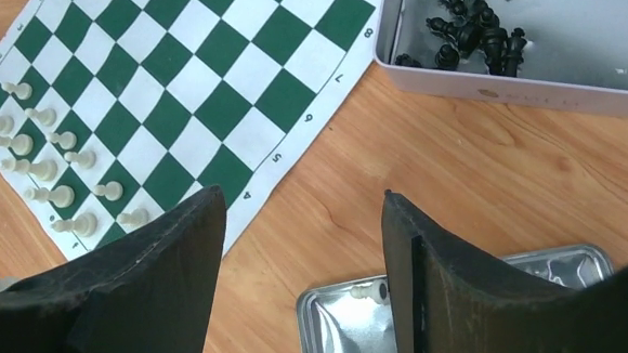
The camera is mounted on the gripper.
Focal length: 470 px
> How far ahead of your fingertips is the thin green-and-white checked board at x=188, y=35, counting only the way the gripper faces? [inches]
About 9.3 inches.
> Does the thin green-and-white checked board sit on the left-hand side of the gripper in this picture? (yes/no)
Yes.
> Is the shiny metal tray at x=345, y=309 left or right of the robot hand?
Right.
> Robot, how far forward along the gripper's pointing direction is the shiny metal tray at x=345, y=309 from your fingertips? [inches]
About 1.2 inches.
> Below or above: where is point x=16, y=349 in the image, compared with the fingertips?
Below.
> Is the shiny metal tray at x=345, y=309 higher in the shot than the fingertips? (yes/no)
No.
